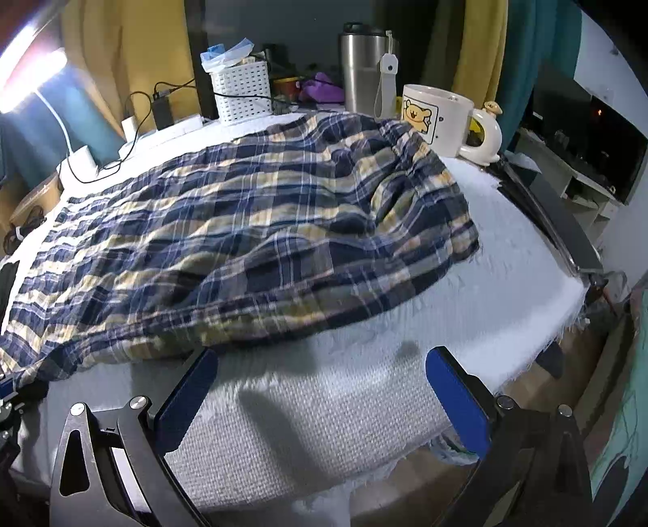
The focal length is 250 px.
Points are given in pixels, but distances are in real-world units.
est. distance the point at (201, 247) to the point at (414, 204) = 13 centimetres
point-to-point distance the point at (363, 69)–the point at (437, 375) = 35 centimetres
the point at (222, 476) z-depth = 9 centimetres
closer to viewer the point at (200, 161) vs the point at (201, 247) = the point at (201, 247)
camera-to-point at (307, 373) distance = 12 centimetres
